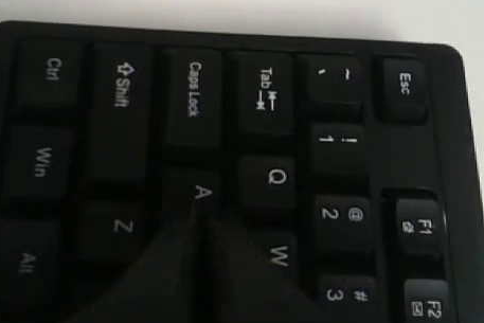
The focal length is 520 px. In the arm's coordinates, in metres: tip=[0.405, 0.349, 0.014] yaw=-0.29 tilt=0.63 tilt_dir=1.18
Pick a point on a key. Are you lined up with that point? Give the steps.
Key: pixel (198, 190)
Going straight down, the gripper lands at: (193, 267)
Offset right in the image ≈ 0.000 m
Offset up in the image ≈ 0.019 m
Image right, in the arm's axes = (cos(yaw), sin(yaw)) = (cos(-0.29), sin(-0.29)) = (0.958, -0.286)
Image up, in the arm's axes = (-sin(yaw), cos(yaw)) = (0.286, 0.958)
Move = offset right × image right + offset up × image up = 0.000 × (0.958, -0.286) + 0.019 × (0.286, 0.958) = (0.005, 0.018) m
Goal = tip + move = (0.405, 0.349) + (0.005, 0.018) = (0.410, 0.367) m
Distance to move = √(0.005² + 0.018²) = 0.019 m
Lined up (within 0.02 m)? 0.019 < 0.02, so yes
